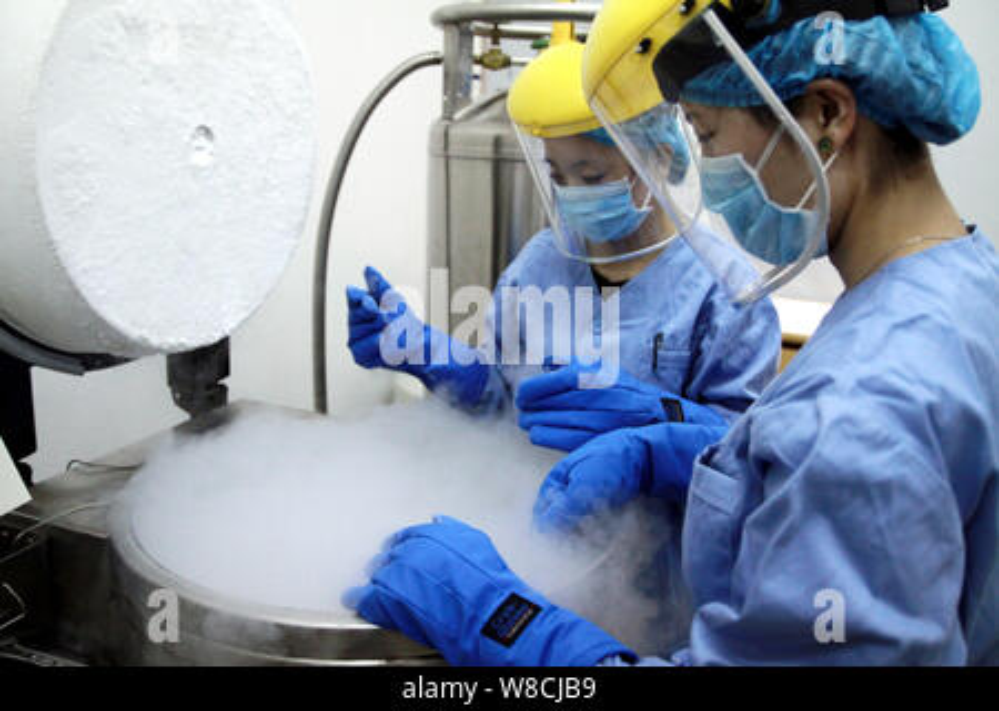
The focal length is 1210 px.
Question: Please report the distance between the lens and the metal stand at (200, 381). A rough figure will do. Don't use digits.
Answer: five feet

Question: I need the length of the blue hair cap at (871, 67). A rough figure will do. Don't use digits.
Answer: one foot

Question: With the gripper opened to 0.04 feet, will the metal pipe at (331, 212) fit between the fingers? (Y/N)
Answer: N

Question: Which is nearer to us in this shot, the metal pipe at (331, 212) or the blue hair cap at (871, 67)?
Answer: the blue hair cap

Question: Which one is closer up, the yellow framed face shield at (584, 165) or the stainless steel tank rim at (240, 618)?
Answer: the stainless steel tank rim

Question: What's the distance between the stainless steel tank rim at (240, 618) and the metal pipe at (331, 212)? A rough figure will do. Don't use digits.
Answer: four feet

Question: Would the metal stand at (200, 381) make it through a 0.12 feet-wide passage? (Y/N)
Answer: N

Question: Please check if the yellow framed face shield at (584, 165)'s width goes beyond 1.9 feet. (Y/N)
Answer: N

